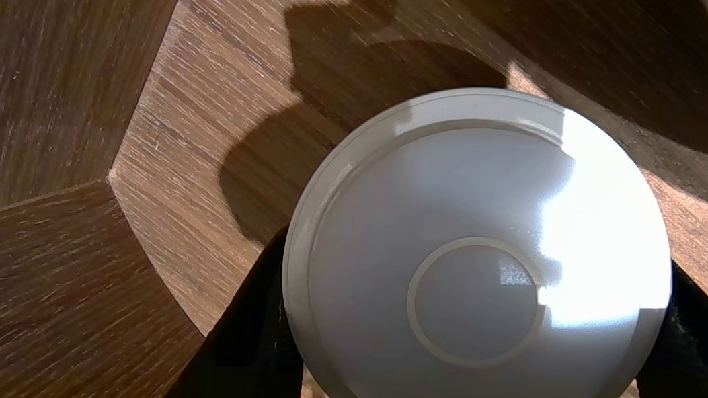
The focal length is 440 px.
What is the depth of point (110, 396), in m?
0.146
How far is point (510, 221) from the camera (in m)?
0.072
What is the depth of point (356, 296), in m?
0.076
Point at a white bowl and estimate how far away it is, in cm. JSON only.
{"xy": [475, 201], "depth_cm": 7.2}
